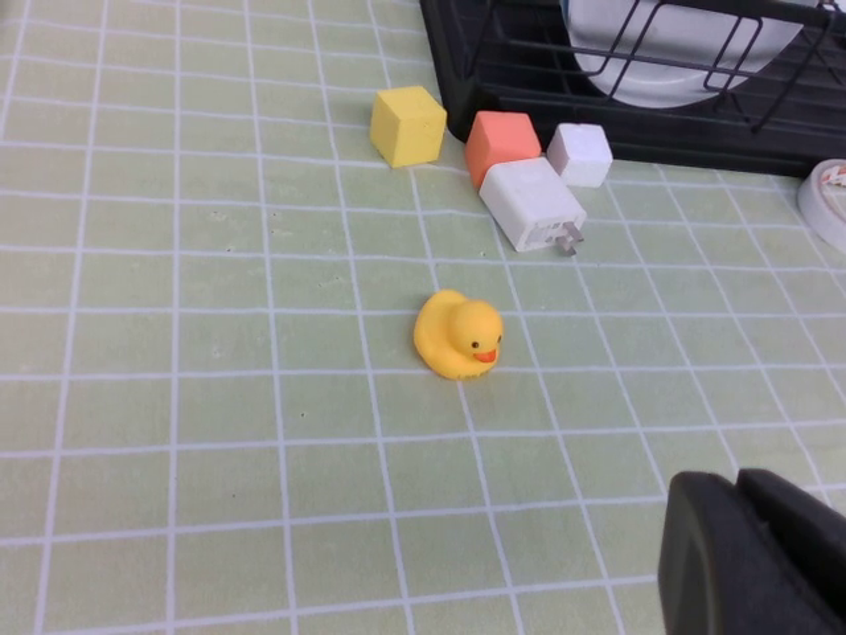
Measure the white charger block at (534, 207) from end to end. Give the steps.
Actual size ≈ 6.1 cm
Opposite edges: (505, 163), (558, 243)
Size in the image = √((558 − 505)² + (243 − 163)²) = 96 px
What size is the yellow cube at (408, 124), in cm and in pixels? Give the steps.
Actual size ≈ 4.8 cm
Opposite edges: (408, 87), (408, 164)
Size in the image = 164 − 87 = 77 px
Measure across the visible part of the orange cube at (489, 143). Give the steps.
Actual size ≈ 4.7 cm
Opposite edges: (466, 156), (530, 122)
Size in the image = √((530 − 466)² + (156 − 122)²) = 72 px
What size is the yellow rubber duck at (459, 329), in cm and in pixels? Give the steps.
Actual size ≈ 4.3 cm
Opposite edges: (443, 376), (471, 299)
Size in the image = √((471 − 443)² + (376 − 299)²) = 82 px
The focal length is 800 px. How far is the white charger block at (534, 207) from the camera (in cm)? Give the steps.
Depth = focal length × actual size / size in the image = 800 × 6.1 / 96 = 50.8 cm
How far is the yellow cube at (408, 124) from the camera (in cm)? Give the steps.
Depth = focal length × actual size / size in the image = 800 × 4.8 / 77 = 49.9 cm
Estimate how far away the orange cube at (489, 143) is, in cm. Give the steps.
Depth = focal length × actual size / size in the image = 800 × 4.7 / 72 = 52.2 cm
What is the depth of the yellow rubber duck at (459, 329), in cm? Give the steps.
Depth = focal length × actual size / size in the image = 800 × 4.3 / 82 = 42.0 cm
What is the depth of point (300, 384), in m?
0.401
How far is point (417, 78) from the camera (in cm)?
59.2
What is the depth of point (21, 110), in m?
0.478
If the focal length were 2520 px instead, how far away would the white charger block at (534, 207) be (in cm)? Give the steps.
Depth = focal length × actual size / size in the image = 2520 × 6.1 / 96 = 160.1 cm
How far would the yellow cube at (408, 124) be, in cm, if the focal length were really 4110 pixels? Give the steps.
Depth = focal length × actual size / size in the image = 4110 × 4.8 / 77 = 256.2 cm
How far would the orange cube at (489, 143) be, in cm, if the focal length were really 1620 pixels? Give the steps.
Depth = focal length × actual size / size in the image = 1620 × 4.7 / 72 = 105.8 cm
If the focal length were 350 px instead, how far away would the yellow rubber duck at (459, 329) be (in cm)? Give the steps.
Depth = focal length × actual size / size in the image = 350 × 4.3 / 82 = 18.4 cm
